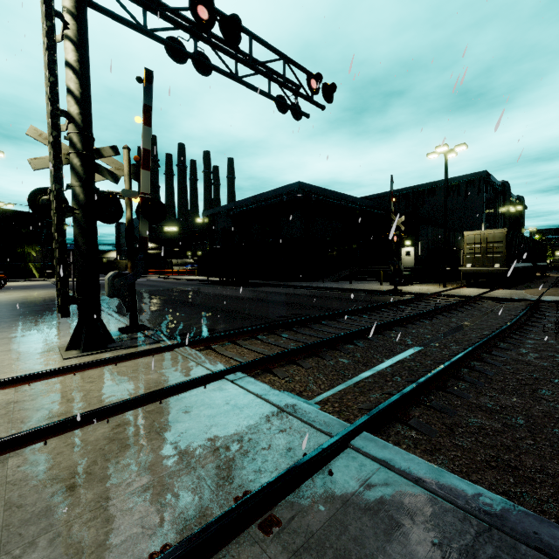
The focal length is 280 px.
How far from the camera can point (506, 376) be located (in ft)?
15.8

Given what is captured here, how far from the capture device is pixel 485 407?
3750 mm

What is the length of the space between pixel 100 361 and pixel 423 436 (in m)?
5.27

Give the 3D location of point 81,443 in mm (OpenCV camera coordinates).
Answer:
(-2057, 1703, 2906)

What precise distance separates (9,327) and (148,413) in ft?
27.8

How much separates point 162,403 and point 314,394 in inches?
88.9

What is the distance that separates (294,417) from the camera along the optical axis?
333 centimetres

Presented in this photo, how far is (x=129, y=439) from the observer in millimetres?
2953

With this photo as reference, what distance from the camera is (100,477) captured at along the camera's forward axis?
243 cm

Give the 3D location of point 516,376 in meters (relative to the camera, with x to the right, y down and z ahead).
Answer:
(4.09, 1.66, 4.82)

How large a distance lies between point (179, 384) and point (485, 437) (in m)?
3.83

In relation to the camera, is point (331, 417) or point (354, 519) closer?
point (354, 519)

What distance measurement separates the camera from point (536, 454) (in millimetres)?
2809

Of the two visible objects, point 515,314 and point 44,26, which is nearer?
point 44,26

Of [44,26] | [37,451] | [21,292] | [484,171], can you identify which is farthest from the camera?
[484,171]

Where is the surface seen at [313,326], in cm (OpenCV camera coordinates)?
(105, 146, 876)

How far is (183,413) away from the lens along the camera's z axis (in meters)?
3.47

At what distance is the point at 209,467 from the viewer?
8.29 feet

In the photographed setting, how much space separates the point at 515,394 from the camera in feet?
13.6

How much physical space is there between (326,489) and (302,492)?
0.64 ft

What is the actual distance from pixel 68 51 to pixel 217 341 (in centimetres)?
684

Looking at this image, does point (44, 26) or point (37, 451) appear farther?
point (44, 26)

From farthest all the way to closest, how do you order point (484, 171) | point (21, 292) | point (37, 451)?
point (484, 171) → point (21, 292) → point (37, 451)
